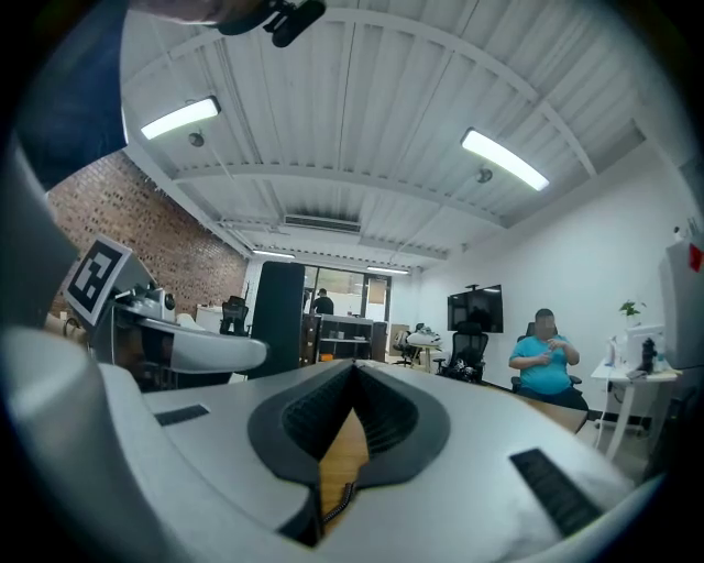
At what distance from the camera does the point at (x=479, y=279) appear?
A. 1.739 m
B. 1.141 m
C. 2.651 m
C
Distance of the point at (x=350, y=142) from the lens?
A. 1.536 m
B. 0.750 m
A
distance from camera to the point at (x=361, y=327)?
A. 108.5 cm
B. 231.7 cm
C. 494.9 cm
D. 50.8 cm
B
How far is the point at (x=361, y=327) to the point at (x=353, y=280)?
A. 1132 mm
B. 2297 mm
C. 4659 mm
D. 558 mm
B
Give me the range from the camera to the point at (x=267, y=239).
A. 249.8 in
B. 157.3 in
B
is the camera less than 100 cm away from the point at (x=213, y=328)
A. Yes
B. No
B
